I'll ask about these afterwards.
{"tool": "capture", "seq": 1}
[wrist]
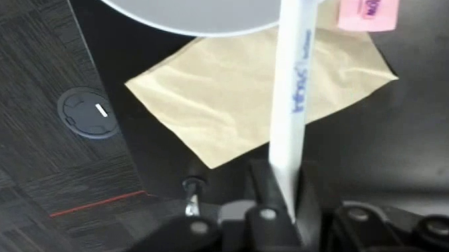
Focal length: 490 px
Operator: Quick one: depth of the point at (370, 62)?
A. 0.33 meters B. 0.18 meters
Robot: A.
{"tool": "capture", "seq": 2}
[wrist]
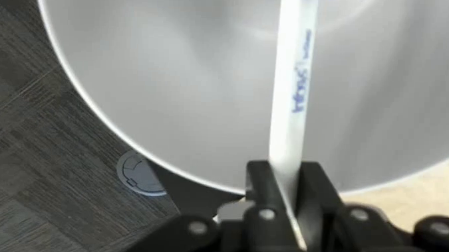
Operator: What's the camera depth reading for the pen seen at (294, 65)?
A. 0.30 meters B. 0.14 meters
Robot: B.
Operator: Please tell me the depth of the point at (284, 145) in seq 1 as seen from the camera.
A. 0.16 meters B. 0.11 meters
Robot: A.
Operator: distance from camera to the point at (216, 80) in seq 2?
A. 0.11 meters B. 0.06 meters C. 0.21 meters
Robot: C.
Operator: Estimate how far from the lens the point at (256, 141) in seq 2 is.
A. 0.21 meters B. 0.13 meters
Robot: A.
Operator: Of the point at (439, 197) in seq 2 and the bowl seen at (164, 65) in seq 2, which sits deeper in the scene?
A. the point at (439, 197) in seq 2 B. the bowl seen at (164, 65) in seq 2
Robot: A.
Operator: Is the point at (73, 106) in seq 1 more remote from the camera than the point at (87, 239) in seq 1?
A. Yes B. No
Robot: B.
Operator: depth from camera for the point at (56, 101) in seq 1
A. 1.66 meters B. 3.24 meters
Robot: A.
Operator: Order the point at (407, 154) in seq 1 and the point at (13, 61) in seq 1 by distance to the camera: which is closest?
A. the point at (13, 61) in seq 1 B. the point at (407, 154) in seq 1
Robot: B.
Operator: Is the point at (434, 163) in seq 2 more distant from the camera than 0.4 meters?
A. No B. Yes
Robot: A.
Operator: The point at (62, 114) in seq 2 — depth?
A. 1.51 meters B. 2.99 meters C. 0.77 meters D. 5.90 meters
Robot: A.
